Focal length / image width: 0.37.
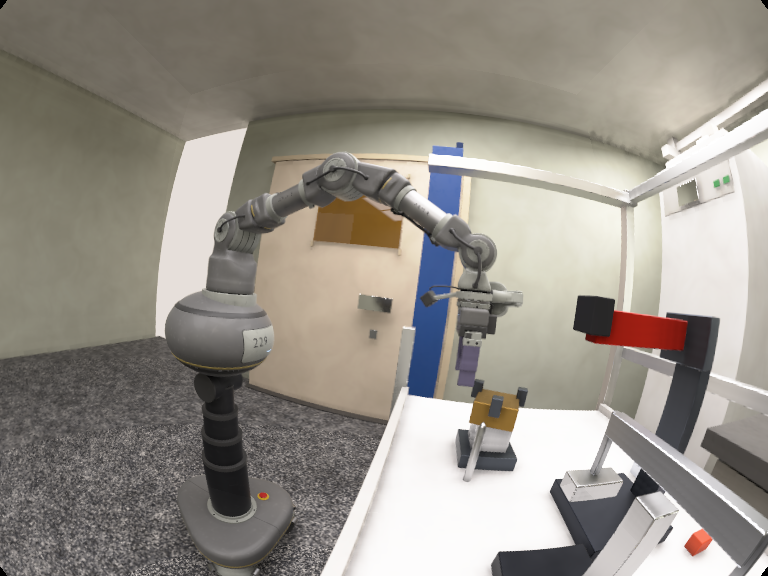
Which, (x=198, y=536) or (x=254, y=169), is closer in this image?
(x=198, y=536)

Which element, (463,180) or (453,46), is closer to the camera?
(453,46)

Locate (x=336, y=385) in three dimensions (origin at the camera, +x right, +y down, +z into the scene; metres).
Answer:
(-0.410, 0.842, 2.349)

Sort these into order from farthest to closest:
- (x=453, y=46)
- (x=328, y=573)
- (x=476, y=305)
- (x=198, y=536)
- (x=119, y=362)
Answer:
(x=119, y=362), (x=453, y=46), (x=198, y=536), (x=476, y=305), (x=328, y=573)

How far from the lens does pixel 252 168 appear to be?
2674mm

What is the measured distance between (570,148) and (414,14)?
1856 millimetres

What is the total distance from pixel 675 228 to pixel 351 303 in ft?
8.127

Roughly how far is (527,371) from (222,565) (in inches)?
95.65

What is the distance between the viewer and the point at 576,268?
2.095 meters

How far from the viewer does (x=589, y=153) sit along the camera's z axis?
204.7 cm

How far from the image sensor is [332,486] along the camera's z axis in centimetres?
132.2

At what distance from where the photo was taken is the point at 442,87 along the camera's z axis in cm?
194.9

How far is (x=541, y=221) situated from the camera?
2158mm

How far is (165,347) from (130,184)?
2.127m

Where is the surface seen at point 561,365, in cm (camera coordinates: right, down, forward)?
(155.6, 67.9, 211.0)

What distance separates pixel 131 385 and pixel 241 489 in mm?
2013

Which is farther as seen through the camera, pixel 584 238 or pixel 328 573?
pixel 584 238

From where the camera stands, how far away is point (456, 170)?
0.772 m

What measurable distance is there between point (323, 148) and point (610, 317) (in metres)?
2.802

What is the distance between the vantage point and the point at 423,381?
1262 millimetres

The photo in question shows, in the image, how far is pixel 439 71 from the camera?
1.748 m

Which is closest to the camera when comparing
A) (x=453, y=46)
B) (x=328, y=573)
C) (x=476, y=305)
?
(x=328, y=573)

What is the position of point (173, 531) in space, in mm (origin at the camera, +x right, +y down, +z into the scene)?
(-905, 1047, 660)
